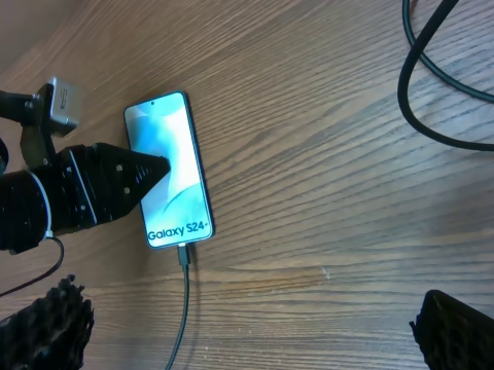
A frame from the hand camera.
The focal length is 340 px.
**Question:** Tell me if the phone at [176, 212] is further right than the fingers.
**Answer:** No

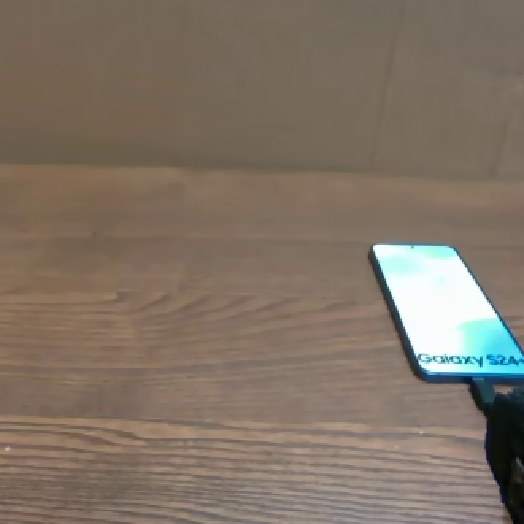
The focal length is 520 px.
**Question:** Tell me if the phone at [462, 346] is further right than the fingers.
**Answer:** Yes

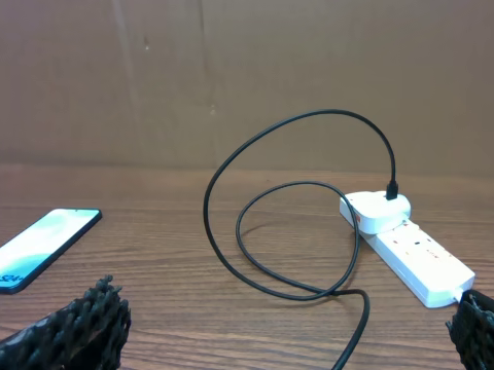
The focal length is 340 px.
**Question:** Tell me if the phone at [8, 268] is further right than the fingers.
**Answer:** No

